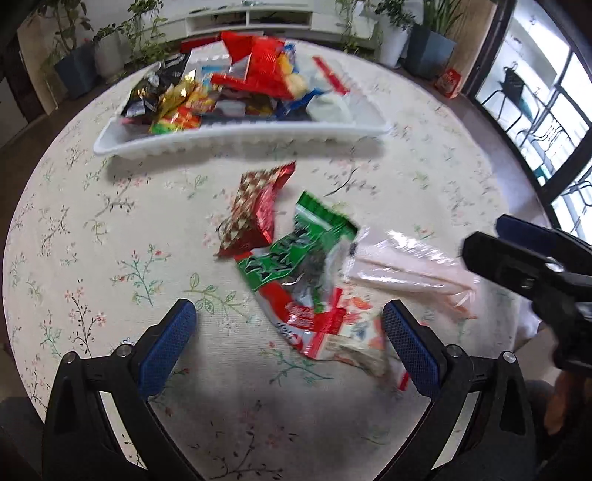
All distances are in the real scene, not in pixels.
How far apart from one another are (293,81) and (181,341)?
0.22m

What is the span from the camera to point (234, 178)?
17.4cm

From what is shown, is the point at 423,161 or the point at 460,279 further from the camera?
the point at 423,161

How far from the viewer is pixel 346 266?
13.5 centimetres

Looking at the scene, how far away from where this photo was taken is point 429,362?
0.210ft

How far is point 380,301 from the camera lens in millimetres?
132

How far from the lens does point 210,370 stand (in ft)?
0.36

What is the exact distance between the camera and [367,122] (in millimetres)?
191

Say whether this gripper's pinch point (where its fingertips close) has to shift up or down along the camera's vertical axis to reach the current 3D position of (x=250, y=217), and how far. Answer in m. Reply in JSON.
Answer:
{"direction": "up", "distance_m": 0.047}

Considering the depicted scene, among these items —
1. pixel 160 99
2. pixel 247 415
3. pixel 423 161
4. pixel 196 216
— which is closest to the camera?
pixel 247 415

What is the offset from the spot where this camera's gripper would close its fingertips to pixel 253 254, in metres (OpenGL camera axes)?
(-0.020, 0.025, -0.002)

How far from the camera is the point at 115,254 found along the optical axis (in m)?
0.14

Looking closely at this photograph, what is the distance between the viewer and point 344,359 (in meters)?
0.12

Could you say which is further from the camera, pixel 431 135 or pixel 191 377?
pixel 431 135

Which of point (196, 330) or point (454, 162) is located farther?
point (454, 162)

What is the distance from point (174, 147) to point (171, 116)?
39mm

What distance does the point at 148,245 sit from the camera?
144mm

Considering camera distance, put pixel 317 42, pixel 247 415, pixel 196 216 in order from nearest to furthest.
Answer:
pixel 247 415
pixel 196 216
pixel 317 42

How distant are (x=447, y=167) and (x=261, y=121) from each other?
8.40 inches

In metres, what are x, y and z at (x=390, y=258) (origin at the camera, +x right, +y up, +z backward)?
(0.065, -0.014, -0.136)

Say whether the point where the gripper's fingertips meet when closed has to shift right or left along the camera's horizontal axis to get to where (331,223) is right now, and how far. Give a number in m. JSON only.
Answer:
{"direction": "right", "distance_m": 0.026}

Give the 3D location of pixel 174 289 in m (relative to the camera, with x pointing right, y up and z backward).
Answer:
(-0.074, -0.033, -0.131)

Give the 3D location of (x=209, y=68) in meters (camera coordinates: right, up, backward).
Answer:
(-0.100, 0.211, -0.216)

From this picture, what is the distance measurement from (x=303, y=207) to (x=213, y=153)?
0.343 ft

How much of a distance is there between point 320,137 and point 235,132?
0.08 metres

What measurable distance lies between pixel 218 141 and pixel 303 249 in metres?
0.14

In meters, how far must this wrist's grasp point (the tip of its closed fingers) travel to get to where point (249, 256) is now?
0.03
